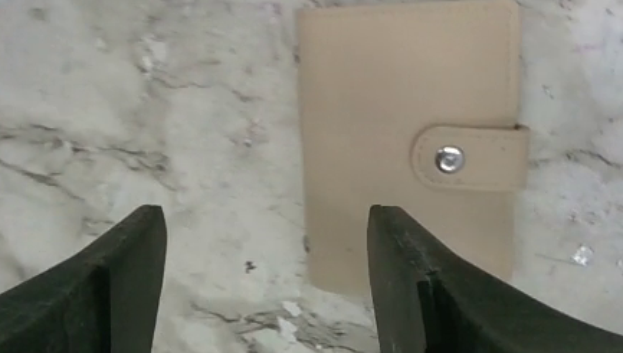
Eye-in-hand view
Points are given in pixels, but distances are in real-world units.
**Question:** Measure how far point (114, 254) and point (426, 190) are from each other.
**Answer:** 0.150 metres.

**Question:** What's the camera's distance to point (426, 190)?
**Answer:** 0.236 metres.

**Question:** Let me know the depth of point (617, 111).
**Answer:** 0.220 metres.

**Question:** Please determine how far apart point (220, 65) and point (251, 130) are.
**Answer:** 0.028 metres.

**Question:** How far away from the viewer does point (167, 115) sit?
**Answer:** 0.256 metres.

**Question:** Distance from point (216, 343) to point (617, 111)?
**Answer:** 0.190 metres.

